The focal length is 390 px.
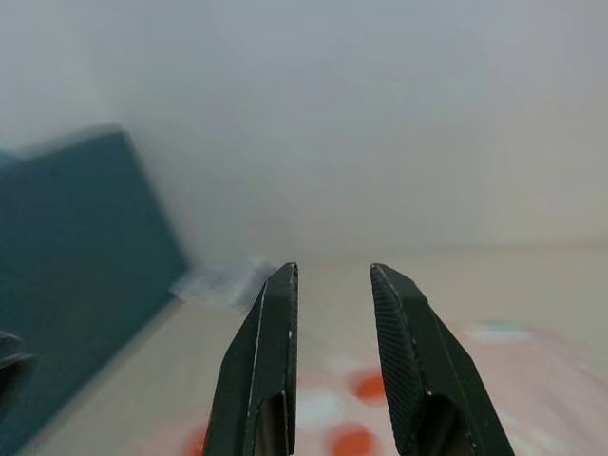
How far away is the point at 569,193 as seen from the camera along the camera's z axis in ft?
2.481

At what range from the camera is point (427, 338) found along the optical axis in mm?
76

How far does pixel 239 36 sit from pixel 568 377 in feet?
2.651

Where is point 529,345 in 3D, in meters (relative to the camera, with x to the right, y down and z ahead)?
(0.242, 0.131, 0.410)

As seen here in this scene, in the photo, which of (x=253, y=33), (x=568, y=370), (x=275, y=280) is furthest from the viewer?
(x=253, y=33)

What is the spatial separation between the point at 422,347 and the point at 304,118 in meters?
0.821

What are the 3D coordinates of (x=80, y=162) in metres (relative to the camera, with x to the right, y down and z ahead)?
(-0.473, -0.128, 0.812)

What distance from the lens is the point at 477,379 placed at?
0.069 m

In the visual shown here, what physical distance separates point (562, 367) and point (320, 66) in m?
0.672

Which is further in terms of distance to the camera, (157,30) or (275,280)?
(157,30)

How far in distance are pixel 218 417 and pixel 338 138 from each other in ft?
2.693

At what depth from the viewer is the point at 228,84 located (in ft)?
2.852

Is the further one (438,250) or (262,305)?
(438,250)

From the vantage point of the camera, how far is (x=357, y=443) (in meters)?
0.343

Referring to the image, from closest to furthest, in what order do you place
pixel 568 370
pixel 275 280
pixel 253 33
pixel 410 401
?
pixel 410 401
pixel 275 280
pixel 568 370
pixel 253 33

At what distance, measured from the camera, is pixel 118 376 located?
2.834 ft

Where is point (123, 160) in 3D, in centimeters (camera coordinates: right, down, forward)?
(-43.8, -15.4, 93.5)

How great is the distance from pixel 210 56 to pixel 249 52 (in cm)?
9.3

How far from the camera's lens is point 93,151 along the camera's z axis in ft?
2.776

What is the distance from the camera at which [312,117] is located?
848 millimetres

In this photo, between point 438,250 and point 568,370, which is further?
point 438,250

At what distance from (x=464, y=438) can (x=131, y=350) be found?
3.364 feet

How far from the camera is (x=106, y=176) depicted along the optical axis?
0.874m
